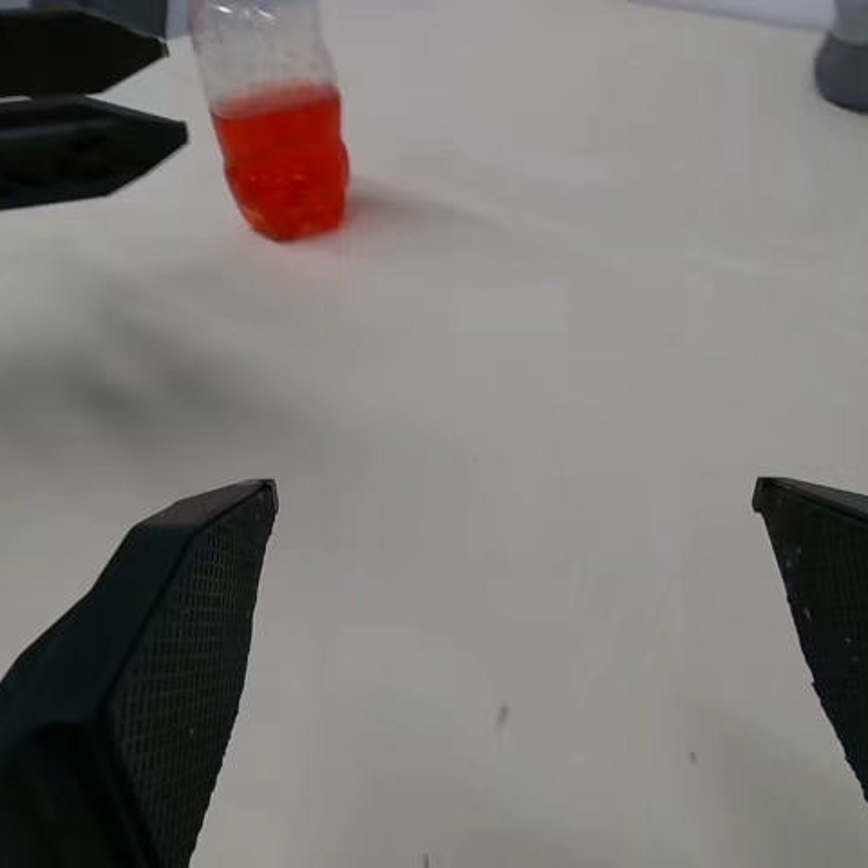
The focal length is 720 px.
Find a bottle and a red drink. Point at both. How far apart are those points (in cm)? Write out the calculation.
Bottle: at (263, 55), depth ≈ 31.9 cm
Red drink: at (286, 161), depth ≈ 34.7 cm
Gap in the image plane ≈ 3.8 cm
Depth gap = 34.7 − 31.9 = 2.8 cm
Straight-line distance = √(gap in the image plane² + depth gap²) = √(3.8² + 2.8²) = 4.7 cm
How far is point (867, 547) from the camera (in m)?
0.076
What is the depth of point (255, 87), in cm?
32.5
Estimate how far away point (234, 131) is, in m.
0.334
